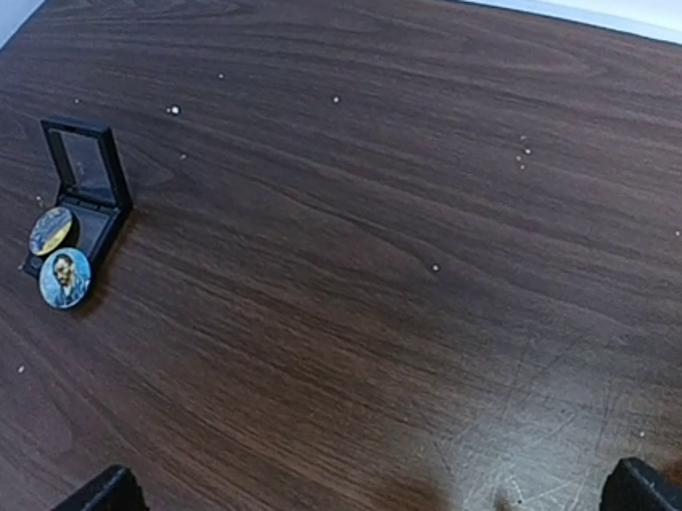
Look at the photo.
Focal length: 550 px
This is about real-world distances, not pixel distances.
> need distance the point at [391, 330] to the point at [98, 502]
23.0 centimeters.
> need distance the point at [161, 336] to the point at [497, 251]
21.2 centimeters.
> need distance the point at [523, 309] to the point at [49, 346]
31.5 centimeters.
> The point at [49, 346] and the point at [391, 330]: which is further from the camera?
The point at [49, 346].
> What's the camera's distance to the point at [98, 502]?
8.3 centimeters.
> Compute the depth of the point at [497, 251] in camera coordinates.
30.7 centimeters.
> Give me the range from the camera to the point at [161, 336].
33.2 centimeters.
